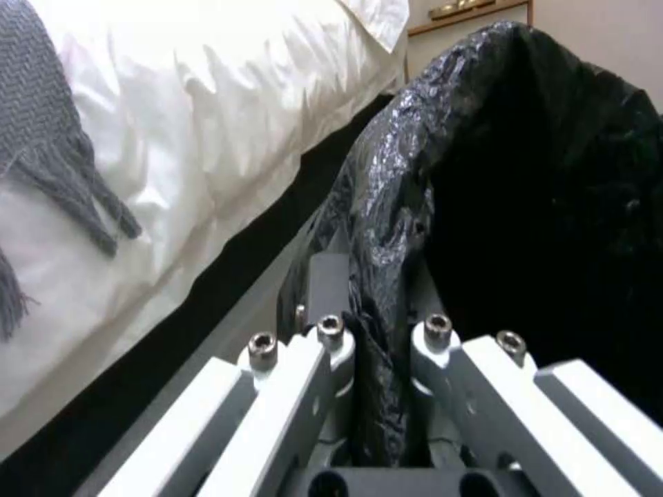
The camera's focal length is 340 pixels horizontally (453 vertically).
A straight line from the spot at x=131, y=433 to the glossy black plastic bag @ x=483, y=172 would be 43.2 cm long.
Measured from the camera, the closer of the spot at x=275, y=402 and the glossy black plastic bag @ x=483, y=172 is the spot at x=275, y=402.
The distance between the lens and the spot at x=559, y=104 is 15.9 cm.
Relative to the spot at x=245, y=395, the spot at x=99, y=96 is further back by 26.2 cm.
Along the optical axis, the spot at x=250, y=159 is offset behind the spot at x=131, y=433 by 10.6 cm.
By my estimate, the spot at x=256, y=311 is 56.1 cm from the camera.
In the real scene, the spot at x=99, y=96 and the spot at x=256, y=311 are separated by 31.4 cm, point to point.
